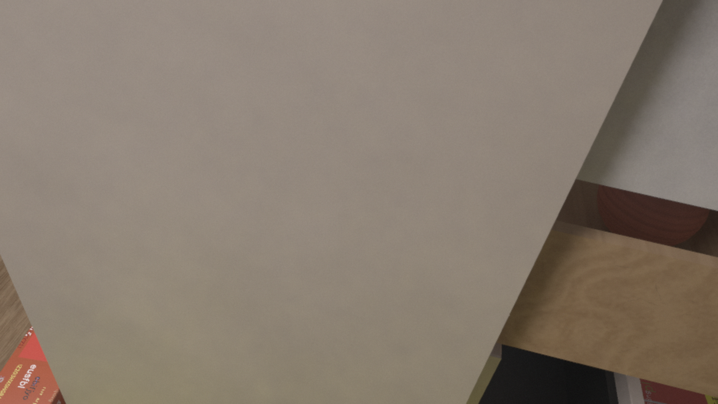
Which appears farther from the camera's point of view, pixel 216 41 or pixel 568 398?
pixel 568 398

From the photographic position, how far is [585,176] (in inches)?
9.64

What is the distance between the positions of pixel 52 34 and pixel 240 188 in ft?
0.342

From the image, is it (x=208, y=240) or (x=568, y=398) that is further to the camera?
(x=568, y=398)

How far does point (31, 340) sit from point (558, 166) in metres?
0.512

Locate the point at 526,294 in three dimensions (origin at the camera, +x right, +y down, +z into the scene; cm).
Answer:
(9.0, 5.0, 29.8)

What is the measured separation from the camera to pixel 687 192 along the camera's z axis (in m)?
0.239

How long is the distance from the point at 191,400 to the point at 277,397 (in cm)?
7.7

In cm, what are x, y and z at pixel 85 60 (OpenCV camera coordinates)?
(-12.0, -6.2, 24.4)

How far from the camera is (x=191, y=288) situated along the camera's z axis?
33.4cm

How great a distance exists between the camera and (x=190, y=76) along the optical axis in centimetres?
23.8

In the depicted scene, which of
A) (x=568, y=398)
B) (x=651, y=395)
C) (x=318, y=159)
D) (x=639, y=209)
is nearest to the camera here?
(x=318, y=159)

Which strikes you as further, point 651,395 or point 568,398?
point 651,395

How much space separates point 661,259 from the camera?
0.868 feet

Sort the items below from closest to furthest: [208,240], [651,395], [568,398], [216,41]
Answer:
1. [216,41]
2. [208,240]
3. [568,398]
4. [651,395]

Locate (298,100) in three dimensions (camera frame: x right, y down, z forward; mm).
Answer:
(-25, -43, 234)

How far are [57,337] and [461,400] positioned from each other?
11.47 inches

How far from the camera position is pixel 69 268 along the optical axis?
34.6cm

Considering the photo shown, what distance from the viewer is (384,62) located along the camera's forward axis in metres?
0.215

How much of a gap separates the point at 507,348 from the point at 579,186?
0.825 ft

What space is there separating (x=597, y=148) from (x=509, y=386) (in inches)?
16.64

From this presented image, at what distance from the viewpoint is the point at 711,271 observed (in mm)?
263

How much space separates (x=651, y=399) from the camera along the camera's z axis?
760 millimetres
